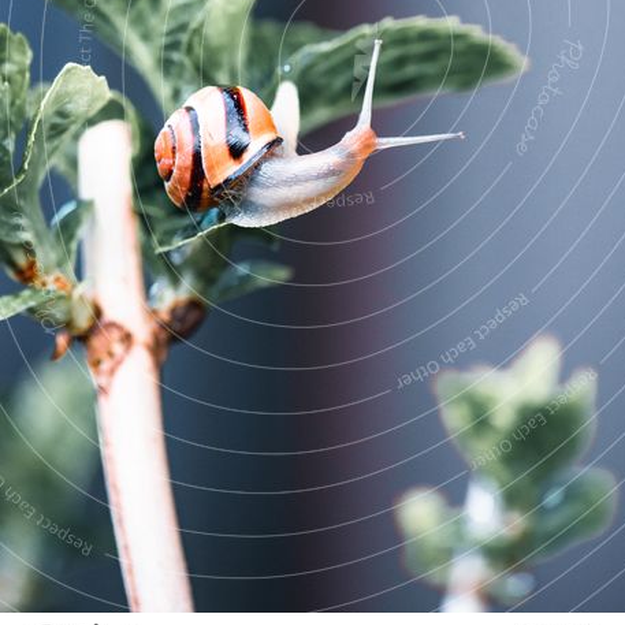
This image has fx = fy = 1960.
The distance from the camera to the plant stem at <127, 382> is 0.272 metres.
Relative to the camera, the snail at <261, 155> sits at a depth of 0.269 metres.
The distance from the camera to the surface at <529, 12> is 0.290 metres.
The photo places the orange and black striped shell at <212, 145> at a depth of 0.267 metres.
From where the picture was taken, the green leaf at <397, 67> is about 0.277 metres away.
